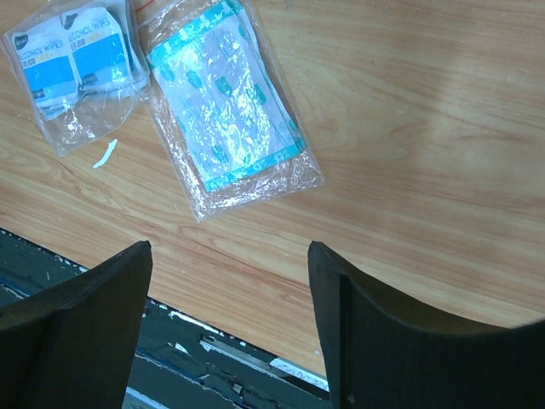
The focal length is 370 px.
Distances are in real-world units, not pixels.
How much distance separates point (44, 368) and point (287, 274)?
0.18 m

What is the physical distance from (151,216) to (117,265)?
0.506ft

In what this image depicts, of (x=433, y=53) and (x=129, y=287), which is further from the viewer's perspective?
(x=433, y=53)

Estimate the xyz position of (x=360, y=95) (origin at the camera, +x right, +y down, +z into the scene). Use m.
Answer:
(0.043, -0.054, 0.184)

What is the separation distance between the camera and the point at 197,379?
0.31 metres

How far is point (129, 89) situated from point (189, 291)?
15.1 cm

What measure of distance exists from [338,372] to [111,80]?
0.632 feet

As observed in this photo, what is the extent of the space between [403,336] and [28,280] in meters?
0.38

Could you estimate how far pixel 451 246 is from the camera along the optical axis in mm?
199

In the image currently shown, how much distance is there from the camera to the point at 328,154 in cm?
20.0

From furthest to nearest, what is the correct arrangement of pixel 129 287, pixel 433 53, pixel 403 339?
1. pixel 433 53
2. pixel 129 287
3. pixel 403 339

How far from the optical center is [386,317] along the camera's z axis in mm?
76

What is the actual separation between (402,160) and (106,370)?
16.0cm

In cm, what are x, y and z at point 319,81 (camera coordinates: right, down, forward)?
(2.4, -6.2, 18.7)

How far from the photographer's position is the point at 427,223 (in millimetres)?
198

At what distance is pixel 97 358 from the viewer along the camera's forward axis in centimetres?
9.0

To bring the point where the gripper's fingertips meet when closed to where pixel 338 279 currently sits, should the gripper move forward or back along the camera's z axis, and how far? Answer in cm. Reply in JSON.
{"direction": "back", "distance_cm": 4.5}

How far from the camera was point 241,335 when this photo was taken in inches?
10.72

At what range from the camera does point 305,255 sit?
0.23 metres

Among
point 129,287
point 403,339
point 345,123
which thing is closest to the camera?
point 403,339

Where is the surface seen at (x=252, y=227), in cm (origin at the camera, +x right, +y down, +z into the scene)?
(-1.3, 1.5, 23.4)

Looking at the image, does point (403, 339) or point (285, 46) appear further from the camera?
point (285, 46)

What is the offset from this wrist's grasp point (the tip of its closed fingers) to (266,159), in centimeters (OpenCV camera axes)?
(1.4, -4.4, 5.8)

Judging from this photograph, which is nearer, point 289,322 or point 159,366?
point 289,322

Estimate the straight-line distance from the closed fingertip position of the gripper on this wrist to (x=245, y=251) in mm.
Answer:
95

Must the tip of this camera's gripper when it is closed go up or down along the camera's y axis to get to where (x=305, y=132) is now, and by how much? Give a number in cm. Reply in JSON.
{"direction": "up", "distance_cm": 5.7}

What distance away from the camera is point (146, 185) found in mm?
248
